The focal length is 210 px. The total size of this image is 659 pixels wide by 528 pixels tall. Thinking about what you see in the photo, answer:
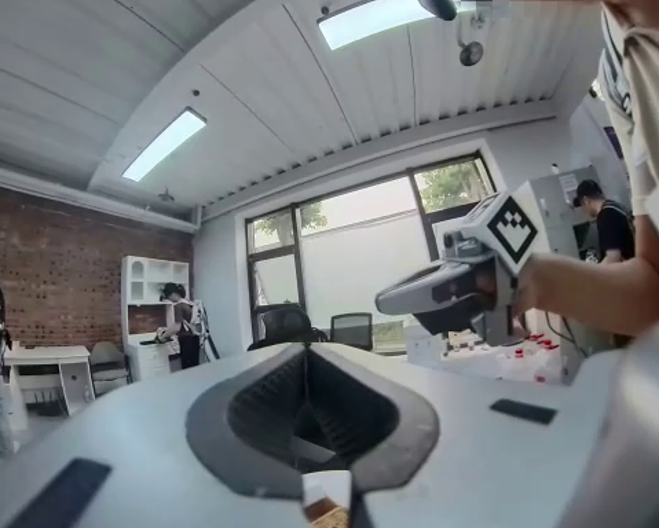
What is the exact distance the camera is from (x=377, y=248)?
270.2 centimetres

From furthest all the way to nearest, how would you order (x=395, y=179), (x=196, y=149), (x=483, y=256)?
(x=395, y=179)
(x=196, y=149)
(x=483, y=256)

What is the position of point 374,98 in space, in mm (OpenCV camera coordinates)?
(486, -1589, 1648)

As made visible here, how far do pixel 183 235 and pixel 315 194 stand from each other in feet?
8.423

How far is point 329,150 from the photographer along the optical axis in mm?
2407

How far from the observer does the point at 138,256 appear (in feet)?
7.950

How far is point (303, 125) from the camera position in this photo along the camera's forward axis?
189.3cm

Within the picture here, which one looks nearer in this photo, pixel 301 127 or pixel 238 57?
pixel 238 57

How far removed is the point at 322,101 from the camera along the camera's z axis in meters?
1.600

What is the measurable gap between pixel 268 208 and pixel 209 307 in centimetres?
197.8

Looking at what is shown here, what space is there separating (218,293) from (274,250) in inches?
47.46

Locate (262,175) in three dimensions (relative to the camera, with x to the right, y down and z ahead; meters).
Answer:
(-0.954, -1.272, 2.696)

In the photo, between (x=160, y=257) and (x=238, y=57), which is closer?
(x=238, y=57)

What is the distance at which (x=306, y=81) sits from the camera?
4.438 ft

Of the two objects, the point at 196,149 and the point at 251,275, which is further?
the point at 251,275

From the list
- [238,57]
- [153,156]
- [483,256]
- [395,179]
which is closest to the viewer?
[483,256]

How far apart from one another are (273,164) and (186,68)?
1.672m

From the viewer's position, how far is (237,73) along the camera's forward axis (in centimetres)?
111.8

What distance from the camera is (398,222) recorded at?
2.624m

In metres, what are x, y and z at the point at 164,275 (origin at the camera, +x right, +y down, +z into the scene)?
(-2.522, 0.239, 2.627)

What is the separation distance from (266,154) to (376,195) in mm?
1557

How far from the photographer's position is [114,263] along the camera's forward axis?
6.782ft

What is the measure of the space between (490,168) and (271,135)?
8.617 ft
